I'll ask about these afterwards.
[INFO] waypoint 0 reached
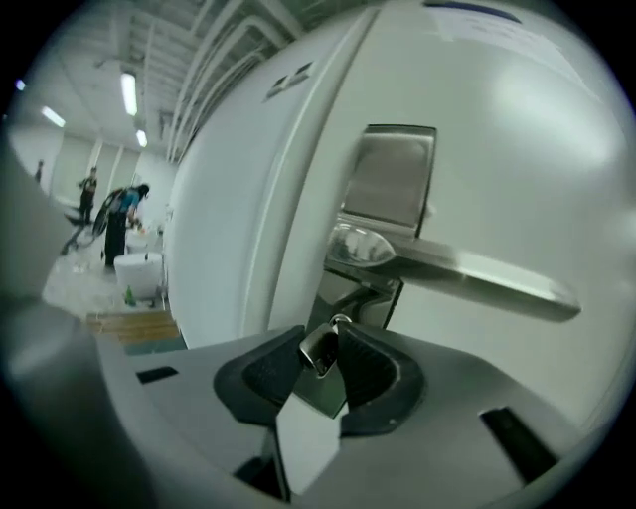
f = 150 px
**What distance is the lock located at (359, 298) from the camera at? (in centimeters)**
About 12.2 centimetres.

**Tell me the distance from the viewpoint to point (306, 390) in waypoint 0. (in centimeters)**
About 14.7 centimetres.

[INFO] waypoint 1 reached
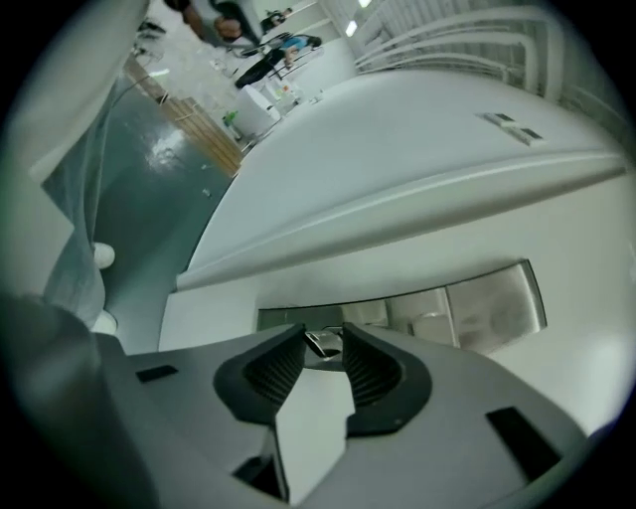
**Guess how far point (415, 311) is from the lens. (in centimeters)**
About 11.6 centimetres.

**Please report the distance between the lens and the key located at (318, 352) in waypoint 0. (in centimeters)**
About 9.6 centimetres.

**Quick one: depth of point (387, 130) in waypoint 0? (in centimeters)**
About 12.1 centimetres.

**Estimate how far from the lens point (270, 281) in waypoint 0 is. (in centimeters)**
About 25.0 centimetres.

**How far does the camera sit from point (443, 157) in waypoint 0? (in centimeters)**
About 9.8 centimetres.

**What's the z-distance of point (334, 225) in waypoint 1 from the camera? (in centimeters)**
About 27.6 centimetres.

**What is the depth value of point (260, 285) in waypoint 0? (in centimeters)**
About 26.2 centimetres.

